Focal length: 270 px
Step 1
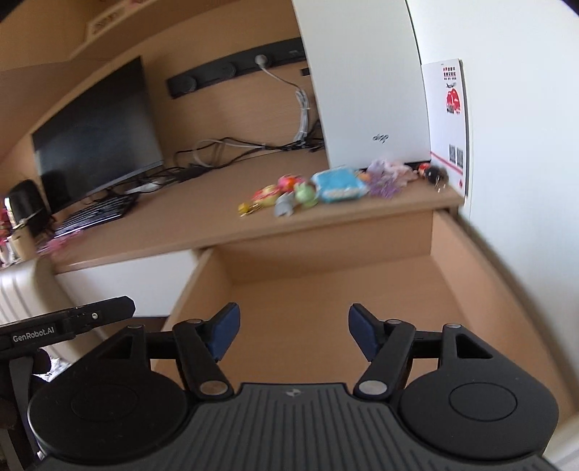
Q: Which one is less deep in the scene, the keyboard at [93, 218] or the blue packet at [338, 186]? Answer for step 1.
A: the blue packet
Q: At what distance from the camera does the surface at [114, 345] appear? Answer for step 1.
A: 2.9 in
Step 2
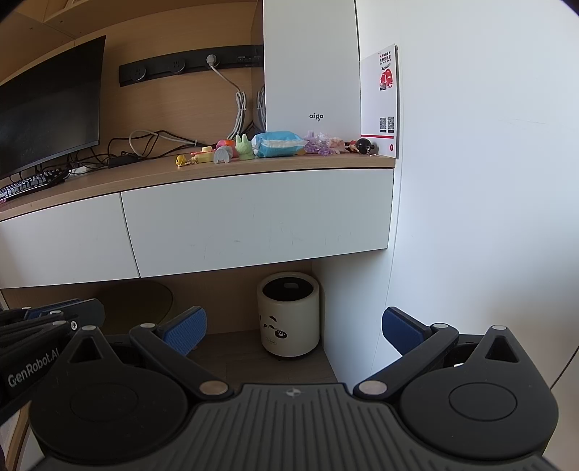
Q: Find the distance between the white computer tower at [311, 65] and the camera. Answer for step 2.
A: 20.4 in
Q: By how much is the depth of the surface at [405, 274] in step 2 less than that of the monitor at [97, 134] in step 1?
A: 14.6 in
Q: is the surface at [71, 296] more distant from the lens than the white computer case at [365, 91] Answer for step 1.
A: yes
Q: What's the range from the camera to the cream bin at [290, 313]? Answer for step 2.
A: 32.7 in
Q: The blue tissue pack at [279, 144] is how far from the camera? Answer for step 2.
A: 16.9 in
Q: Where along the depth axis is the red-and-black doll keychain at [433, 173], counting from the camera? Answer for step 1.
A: 17.1 in
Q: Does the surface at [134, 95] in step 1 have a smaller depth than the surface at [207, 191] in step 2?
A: no
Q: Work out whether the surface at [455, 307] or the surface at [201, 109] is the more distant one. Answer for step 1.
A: the surface at [201, 109]
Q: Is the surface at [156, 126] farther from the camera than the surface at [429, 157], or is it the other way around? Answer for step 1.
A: the surface at [156, 126]
